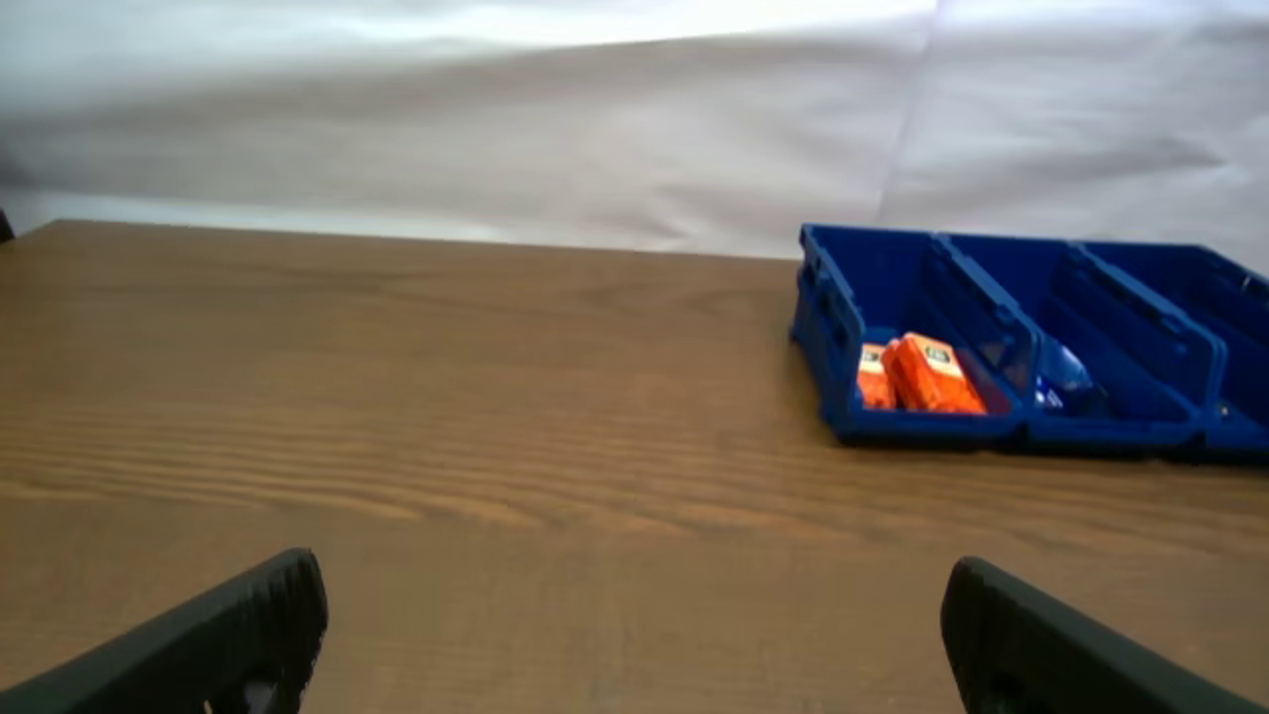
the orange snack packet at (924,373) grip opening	0.038 metres
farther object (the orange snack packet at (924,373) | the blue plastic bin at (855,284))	The blue plastic bin
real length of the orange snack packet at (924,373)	0.054 metres
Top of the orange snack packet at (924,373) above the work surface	0.049 metres
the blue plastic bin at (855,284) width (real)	0.151 metres
